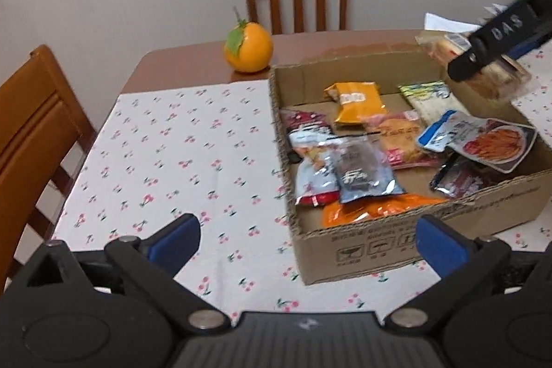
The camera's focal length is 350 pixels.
Side to side, the width of the orange located at (248,47) is about 0.076 m.
The Euclidean distance from the orange located at (248,47) to the open cardboard box located at (386,249) measures 0.363 m.
